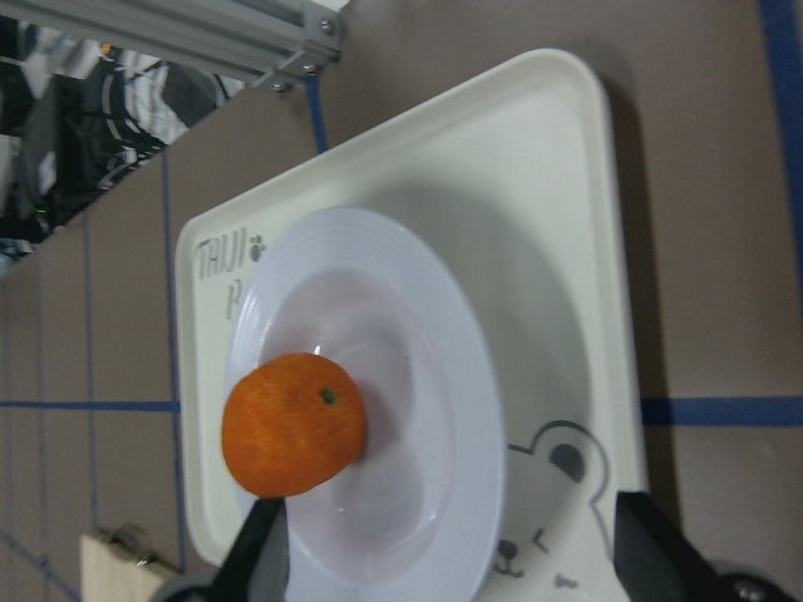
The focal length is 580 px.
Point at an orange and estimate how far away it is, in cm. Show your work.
Location: (294, 417)
Endpoints: (226, 463), (355, 386)
Size in pixels = √((355 - 226)² + (463 - 386)²) = 150 px
Physical size ≈ 7.2 cm
Distance = focal length × physical size / size in pixels = 580 × 7.2 / 150 = 27.8 cm
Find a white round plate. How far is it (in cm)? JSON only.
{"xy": [349, 289], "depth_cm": 29.2}
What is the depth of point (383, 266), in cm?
26.0
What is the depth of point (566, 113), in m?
0.238
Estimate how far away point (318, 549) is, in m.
0.306
